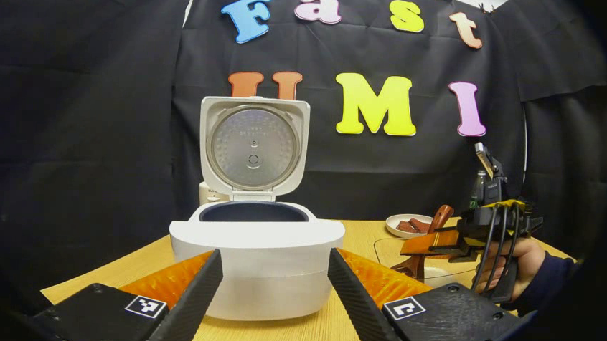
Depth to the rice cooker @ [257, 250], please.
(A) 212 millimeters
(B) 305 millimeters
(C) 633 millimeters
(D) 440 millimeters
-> A
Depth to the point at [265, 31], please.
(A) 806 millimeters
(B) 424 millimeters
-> A
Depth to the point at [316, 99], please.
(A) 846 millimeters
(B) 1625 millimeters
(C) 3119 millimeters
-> A
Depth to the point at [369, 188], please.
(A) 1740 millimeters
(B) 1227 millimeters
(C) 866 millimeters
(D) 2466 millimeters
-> C
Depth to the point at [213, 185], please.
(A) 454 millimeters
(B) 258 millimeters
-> A
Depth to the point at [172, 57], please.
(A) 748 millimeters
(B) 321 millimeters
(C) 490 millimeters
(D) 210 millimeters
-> A
